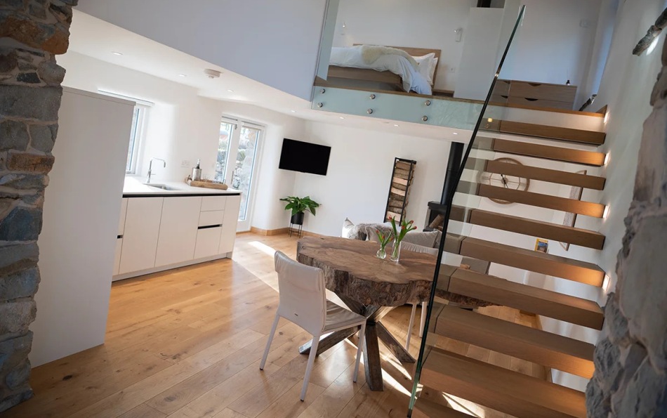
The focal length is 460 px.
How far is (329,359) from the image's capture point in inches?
143

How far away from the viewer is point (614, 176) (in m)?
3.06

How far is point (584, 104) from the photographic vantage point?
18.2 ft

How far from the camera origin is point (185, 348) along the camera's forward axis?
3371 millimetres

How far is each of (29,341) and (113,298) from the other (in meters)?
1.67

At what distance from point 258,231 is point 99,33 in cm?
544

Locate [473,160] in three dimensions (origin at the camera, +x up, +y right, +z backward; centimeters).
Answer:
(28, 81, -268)

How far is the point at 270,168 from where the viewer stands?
8.26 m

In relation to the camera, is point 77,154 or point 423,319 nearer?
point 77,154

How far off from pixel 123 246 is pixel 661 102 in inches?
169

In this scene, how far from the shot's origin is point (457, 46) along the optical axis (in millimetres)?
7301

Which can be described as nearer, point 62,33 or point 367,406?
point 62,33

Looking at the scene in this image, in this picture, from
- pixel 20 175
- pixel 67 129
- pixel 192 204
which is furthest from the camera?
pixel 192 204

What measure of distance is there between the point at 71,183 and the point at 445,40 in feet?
20.4

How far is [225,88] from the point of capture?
5031 millimetres

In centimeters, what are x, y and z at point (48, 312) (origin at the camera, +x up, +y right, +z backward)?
(-63, -173, -280)

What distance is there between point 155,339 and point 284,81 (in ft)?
8.79

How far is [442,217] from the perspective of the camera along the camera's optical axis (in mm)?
7355

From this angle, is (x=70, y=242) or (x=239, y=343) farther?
(x=239, y=343)

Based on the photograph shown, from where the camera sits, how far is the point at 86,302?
9.93 feet

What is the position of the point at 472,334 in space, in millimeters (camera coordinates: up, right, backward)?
(-672, 745, -2479)

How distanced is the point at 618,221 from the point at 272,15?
321cm

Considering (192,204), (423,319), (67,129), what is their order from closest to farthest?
(67,129), (423,319), (192,204)
